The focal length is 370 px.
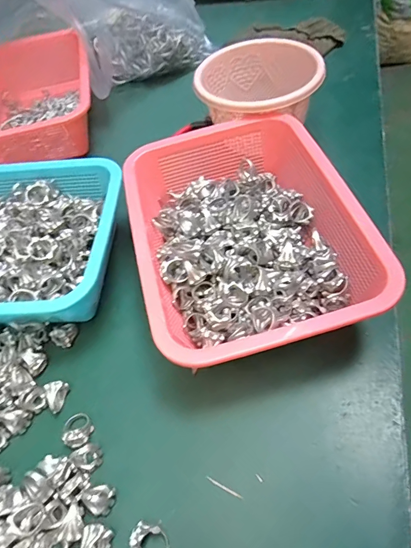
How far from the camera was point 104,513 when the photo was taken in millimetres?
263

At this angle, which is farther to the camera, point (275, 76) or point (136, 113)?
point (136, 113)

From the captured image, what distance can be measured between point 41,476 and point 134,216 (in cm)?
22.6

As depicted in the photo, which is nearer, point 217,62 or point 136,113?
point 217,62

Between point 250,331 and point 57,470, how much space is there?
0.181m

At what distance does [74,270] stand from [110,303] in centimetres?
5.0

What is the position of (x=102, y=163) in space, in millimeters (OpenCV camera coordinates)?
(-109, -117, 402)

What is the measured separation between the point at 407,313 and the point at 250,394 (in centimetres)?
103.8

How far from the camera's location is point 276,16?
0.727 metres

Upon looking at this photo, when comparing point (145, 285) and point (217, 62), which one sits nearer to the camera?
point (145, 285)

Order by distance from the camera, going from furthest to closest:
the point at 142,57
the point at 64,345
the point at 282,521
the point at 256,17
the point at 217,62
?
the point at 256,17
the point at 142,57
the point at 217,62
the point at 64,345
the point at 282,521

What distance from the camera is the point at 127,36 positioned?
619mm

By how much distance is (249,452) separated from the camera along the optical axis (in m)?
0.277

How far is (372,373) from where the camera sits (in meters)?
0.301

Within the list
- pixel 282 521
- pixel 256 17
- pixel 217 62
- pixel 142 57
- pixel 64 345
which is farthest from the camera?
pixel 256 17

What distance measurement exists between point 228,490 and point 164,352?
0.381ft

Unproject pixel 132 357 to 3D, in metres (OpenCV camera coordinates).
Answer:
(-0.068, 0.078, 0.341)

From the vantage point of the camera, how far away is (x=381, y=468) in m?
0.260

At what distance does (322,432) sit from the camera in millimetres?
282

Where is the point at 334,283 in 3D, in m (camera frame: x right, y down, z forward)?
(0.113, 0.008, 0.316)

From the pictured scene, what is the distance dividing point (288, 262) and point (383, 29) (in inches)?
81.04

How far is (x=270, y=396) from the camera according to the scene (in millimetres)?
299

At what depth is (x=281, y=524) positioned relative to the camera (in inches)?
9.85
